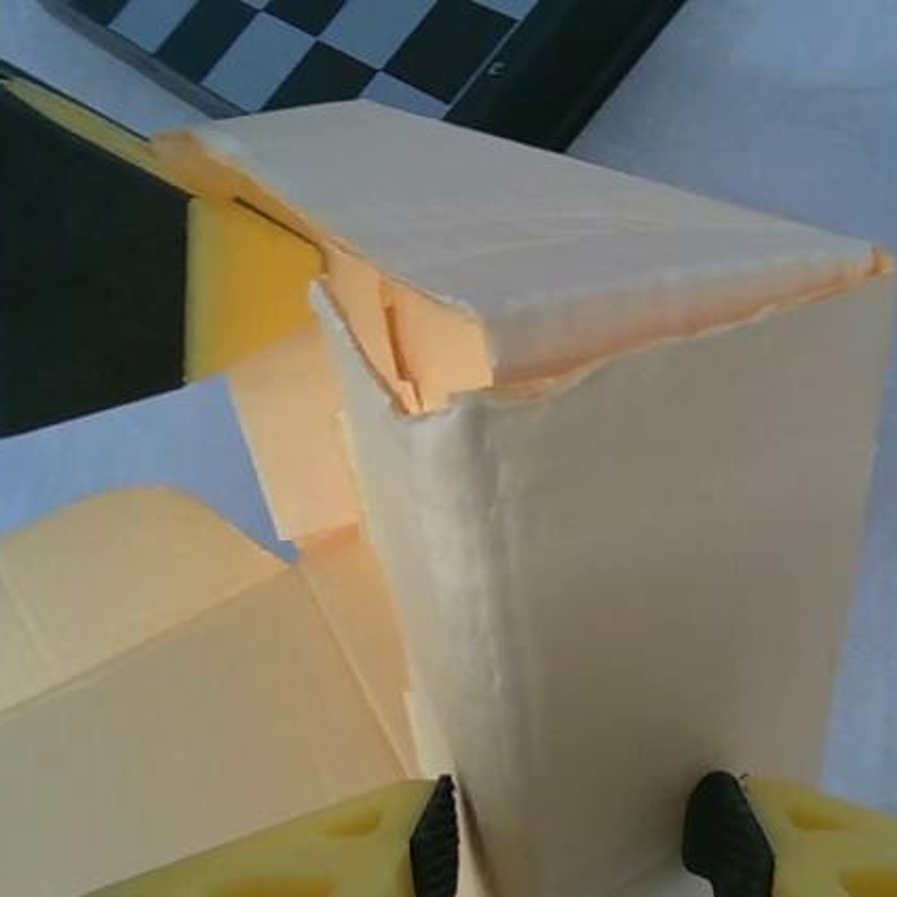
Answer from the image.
[request] Check the distance from my fingertips to the checkerboard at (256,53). A rough figure will do.
[reply] around 350 millimetres
